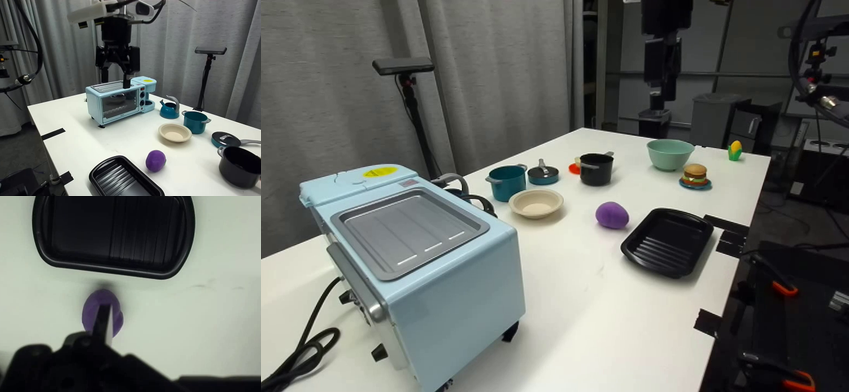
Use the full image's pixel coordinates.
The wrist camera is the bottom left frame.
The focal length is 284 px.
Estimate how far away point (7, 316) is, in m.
0.523
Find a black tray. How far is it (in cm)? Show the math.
Location: (76, 223)
Edges: (32, 214), (193, 235)
Size in the image = sqrt((193 - 32)^2 + (235 - 214)^2) = 162 px
Real size: about 26.5 cm
Depth = focal length * real size / size in the image = 284 * 26.5 / 162 = 46.5 cm
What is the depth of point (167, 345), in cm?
52.8
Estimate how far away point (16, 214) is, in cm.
48.4
